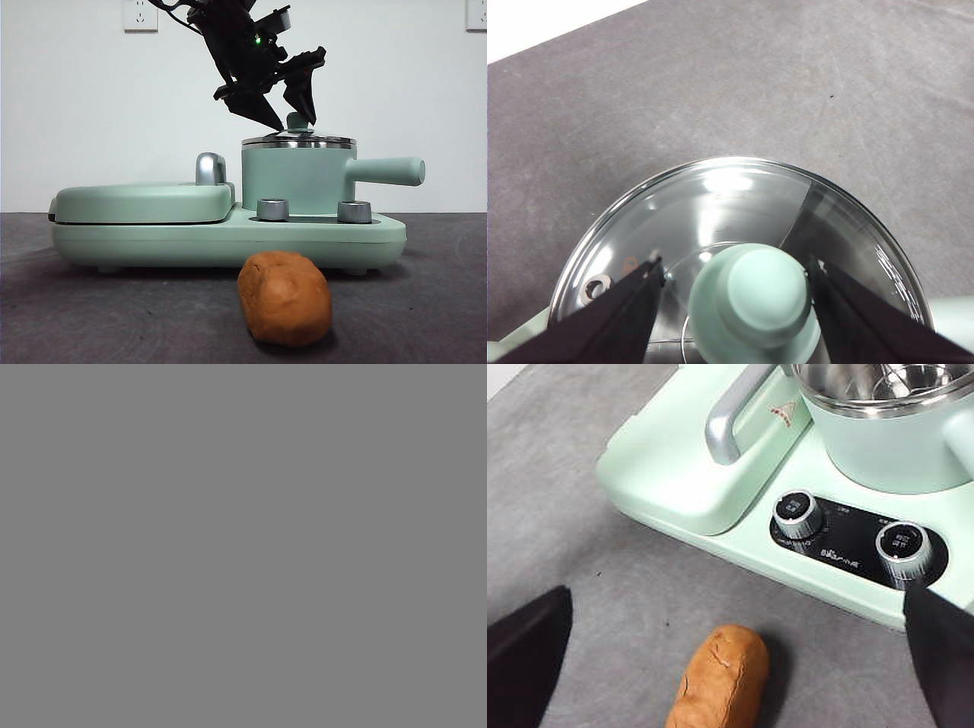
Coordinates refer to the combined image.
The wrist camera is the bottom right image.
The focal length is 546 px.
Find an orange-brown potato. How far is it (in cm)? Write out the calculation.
Location: (719, 691)
Edge pixels: (681, 678), (760, 708)
Apparent span = √((760 - 681)² + (708 - 678)²) = 85 px
True span ≈ 5.9 cm
Depth = focal length · true span / apparent span = 546 · 5.9 / 85 = 37.9 cm
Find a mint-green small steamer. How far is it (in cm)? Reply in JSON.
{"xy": [910, 436], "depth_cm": 35.4}
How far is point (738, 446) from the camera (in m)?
0.447
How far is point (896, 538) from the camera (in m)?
0.362
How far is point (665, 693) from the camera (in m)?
0.433
